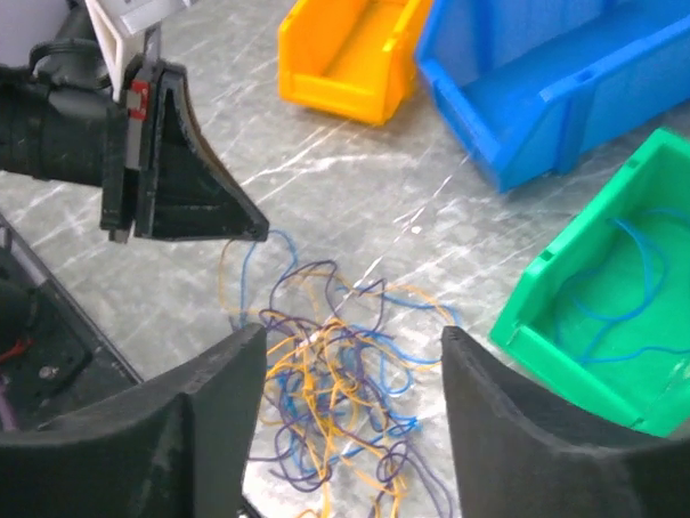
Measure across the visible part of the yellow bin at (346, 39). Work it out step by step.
Real size ≈ 13.1 cm
Edge pixels: (278, 62), (414, 62)
Size in the image = 414 − 278 = 136 px
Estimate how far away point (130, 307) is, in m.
0.473
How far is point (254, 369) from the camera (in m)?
0.144
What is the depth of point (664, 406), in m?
0.288
